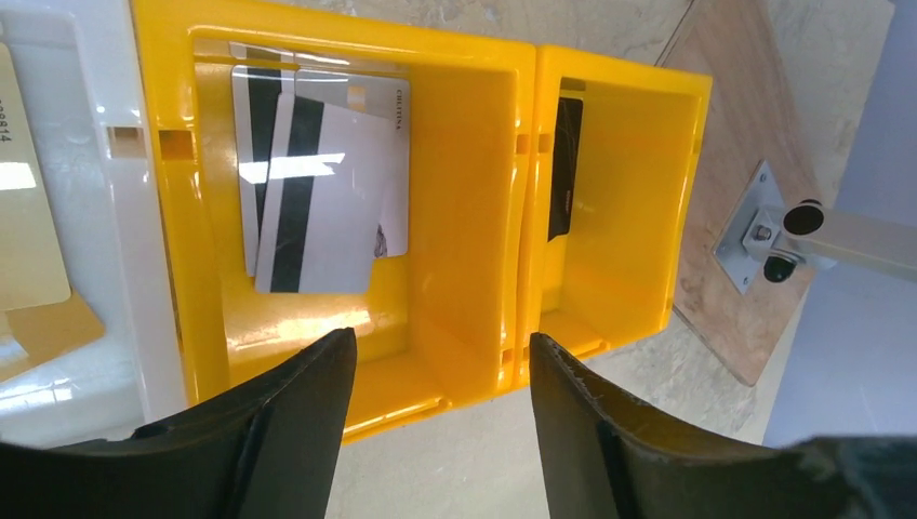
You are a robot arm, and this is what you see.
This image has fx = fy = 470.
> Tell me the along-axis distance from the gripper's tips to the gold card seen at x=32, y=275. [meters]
About 0.022 metres, forward only.
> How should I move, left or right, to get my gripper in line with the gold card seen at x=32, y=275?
It's left for the gold card seen at x=32, y=275.
